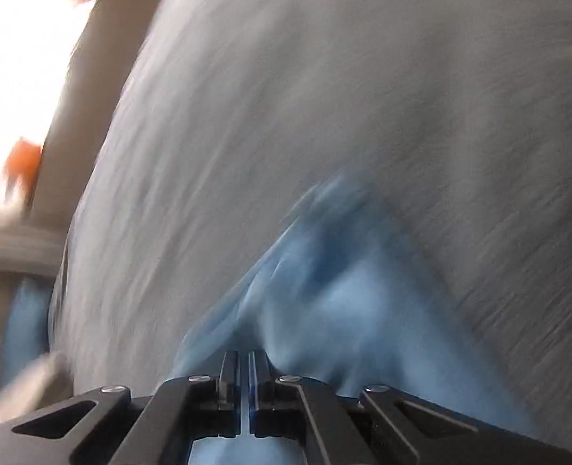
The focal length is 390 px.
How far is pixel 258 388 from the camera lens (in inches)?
3.87

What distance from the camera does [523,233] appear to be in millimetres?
92

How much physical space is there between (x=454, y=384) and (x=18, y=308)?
1.283m

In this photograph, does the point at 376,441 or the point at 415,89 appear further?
the point at 415,89

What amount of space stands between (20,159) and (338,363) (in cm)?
171.4

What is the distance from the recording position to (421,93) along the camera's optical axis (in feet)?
0.426

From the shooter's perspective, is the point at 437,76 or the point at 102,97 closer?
the point at 437,76

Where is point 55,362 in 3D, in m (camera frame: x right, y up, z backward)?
(-0.403, -0.224, -0.591)

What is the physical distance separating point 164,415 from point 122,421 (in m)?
0.012

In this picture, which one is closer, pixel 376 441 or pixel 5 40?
pixel 376 441

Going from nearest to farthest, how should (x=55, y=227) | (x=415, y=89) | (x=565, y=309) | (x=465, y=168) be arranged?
(x=565, y=309), (x=465, y=168), (x=415, y=89), (x=55, y=227)

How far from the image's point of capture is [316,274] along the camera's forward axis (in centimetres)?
13.1

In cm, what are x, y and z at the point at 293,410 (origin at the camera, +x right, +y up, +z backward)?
(0.3, -4.3, -9.0)

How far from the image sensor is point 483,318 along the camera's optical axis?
96mm

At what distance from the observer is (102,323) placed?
1.419 ft

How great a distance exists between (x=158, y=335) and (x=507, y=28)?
11.08 inches

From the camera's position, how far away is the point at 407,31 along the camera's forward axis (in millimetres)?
139

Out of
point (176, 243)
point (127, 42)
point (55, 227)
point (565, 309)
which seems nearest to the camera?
point (565, 309)

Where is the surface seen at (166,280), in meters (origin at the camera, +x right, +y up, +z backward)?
(-0.089, -0.035, -0.287)

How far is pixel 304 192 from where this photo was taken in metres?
0.173

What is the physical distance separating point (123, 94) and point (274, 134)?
567 millimetres

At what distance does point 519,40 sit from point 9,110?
234.0 centimetres

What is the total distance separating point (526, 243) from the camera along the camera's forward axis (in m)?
0.090
